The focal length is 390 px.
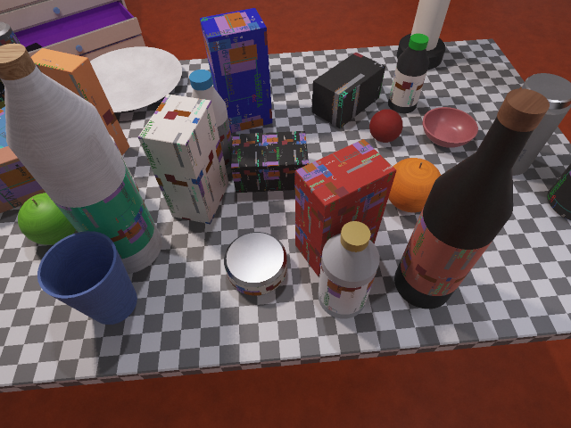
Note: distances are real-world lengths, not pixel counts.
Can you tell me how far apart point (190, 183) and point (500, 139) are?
1.209 feet

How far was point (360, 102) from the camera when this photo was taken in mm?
722

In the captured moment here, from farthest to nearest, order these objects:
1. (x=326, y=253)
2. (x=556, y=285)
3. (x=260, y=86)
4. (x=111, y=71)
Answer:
(x=111, y=71)
(x=260, y=86)
(x=556, y=285)
(x=326, y=253)

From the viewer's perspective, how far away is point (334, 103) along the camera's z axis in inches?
27.16

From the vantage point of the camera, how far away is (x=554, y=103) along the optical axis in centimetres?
52.6

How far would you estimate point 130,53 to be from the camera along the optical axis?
0.85 metres

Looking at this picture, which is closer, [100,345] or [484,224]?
[484,224]

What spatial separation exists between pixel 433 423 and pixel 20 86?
116.8 centimetres

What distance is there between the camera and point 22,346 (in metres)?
0.49

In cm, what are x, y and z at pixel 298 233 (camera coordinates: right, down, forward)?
(1.8, 2.6, 53.4)

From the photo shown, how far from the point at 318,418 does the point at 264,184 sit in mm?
764

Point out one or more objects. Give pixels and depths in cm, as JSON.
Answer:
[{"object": "ball", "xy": [385, 126], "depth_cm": 65.4}, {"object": "box", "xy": [340, 197], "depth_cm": 41.8}, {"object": "bottle", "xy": [347, 271], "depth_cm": 41.7}]

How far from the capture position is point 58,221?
0.54 metres

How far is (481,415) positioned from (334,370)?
0.41 m

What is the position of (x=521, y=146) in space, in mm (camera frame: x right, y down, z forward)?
(187, -53, 311)

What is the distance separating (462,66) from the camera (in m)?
0.83

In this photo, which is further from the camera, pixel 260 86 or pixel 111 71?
pixel 111 71

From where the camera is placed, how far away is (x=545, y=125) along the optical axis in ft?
1.81
